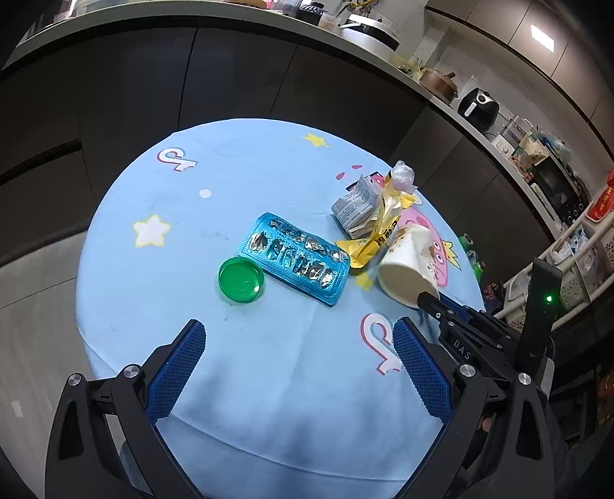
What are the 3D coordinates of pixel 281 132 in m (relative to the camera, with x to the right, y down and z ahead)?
(-0.035, -0.215, 0.362)

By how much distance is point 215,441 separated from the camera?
0.360 feet

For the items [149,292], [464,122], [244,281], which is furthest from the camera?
[464,122]

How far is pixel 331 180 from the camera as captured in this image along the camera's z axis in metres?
0.326

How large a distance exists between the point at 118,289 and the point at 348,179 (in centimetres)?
33.0

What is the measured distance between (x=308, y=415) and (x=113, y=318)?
158mm

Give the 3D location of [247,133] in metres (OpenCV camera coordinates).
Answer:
(-0.084, -0.195, 0.325)

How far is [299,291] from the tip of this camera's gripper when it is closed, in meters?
0.073

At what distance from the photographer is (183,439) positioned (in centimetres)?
10.2

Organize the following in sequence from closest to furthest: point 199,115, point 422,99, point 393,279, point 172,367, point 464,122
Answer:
point 172,367
point 393,279
point 199,115
point 464,122
point 422,99

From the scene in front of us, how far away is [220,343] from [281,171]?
0.228 m

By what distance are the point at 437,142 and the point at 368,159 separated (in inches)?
44.85

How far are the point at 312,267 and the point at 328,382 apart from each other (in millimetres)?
98

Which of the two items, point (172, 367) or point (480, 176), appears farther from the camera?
point (480, 176)

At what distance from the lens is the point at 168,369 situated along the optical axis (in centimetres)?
7.2

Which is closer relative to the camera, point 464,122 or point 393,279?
point 393,279

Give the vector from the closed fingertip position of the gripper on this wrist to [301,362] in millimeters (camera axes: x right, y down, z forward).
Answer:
(1, 44, 36)

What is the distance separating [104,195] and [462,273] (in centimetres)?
103.6

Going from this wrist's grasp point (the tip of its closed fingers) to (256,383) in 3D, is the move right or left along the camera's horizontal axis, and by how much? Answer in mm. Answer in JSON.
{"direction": "left", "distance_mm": 31}

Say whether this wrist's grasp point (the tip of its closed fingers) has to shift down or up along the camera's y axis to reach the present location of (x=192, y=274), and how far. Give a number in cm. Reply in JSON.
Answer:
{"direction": "up", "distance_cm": 2.2}

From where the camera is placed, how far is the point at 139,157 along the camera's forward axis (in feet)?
0.719

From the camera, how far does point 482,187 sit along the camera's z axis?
1.023 meters

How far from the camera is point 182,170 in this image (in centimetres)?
23.2

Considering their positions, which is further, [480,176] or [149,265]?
[480,176]

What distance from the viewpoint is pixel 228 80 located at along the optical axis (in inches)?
21.56

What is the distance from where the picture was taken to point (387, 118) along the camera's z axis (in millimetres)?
1084

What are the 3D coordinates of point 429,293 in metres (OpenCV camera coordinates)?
(0.134, 0.037, 0.218)
